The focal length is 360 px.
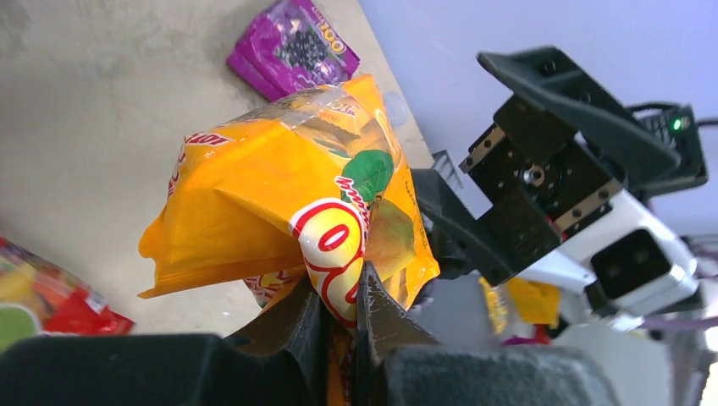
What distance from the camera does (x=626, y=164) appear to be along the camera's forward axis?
8.12 inches

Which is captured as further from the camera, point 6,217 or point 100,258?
point 100,258

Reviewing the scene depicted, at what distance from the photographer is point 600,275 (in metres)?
0.236

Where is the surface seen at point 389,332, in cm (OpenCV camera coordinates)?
(0.5, 2.6, 7.6)

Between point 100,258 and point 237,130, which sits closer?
point 237,130

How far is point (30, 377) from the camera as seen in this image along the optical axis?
31 mm

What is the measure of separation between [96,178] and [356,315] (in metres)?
0.329

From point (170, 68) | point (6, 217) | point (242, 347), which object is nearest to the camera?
point (242, 347)

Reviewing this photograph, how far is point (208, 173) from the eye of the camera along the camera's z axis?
0.310ft

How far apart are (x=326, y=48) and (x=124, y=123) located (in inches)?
10.48

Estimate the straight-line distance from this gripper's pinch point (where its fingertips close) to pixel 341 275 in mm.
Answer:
48

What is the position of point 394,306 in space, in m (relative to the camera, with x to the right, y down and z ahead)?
(0.008, 0.026, 0.093)

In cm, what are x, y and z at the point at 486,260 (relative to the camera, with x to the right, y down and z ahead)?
(8.9, 3.9, 26.4)

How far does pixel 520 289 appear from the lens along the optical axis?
92.7 centimetres

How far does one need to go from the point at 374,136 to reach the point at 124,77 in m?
0.318

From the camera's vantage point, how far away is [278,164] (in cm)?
10.4

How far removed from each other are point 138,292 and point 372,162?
0.292 meters

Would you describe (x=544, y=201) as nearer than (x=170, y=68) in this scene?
Yes

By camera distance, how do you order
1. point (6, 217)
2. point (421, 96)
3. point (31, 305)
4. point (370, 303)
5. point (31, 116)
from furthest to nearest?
point (421, 96) → point (31, 116) → point (6, 217) → point (31, 305) → point (370, 303)

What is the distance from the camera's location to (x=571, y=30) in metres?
0.561

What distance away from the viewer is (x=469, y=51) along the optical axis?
2.140ft

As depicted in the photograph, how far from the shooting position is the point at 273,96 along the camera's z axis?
1.437 feet

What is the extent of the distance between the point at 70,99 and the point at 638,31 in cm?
70.5

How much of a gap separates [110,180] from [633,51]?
0.698 m

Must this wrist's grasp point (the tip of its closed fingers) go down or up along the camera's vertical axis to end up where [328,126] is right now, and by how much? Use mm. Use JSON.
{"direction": "up", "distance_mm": 54}

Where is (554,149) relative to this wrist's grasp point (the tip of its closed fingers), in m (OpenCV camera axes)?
(0.134, -0.063, 0.092)

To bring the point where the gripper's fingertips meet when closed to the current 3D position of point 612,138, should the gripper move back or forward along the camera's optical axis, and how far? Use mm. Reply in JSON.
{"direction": "forward", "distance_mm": 53}
